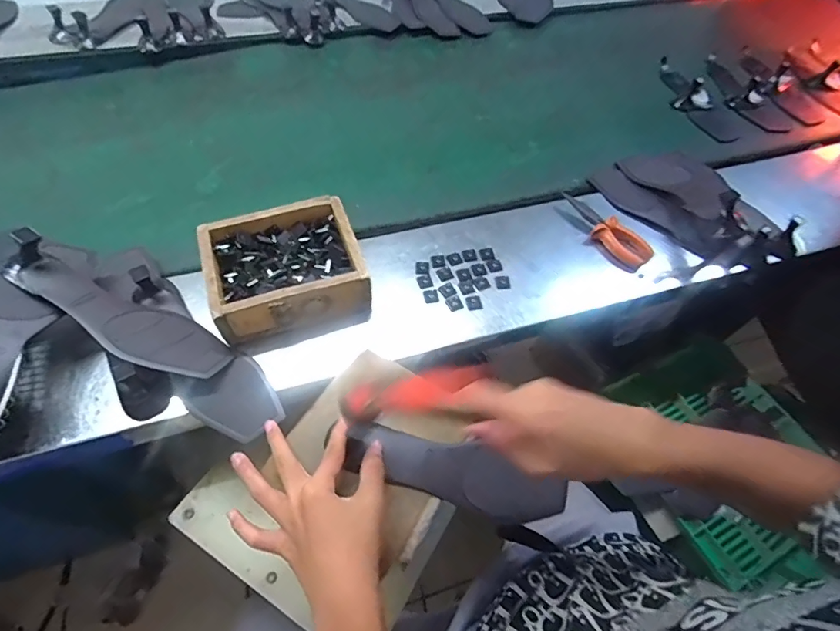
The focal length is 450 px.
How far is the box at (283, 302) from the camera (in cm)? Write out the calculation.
Endpoints: (206, 291), (362, 253)
True size ~ 20.1 cm
Size in the image = sqrt((362 - 206)**2 + (291 - 253)**2) = 161 px
Depth = focal length * true size / size in the image = 450 * 20.1 / 161 = 56.2 cm
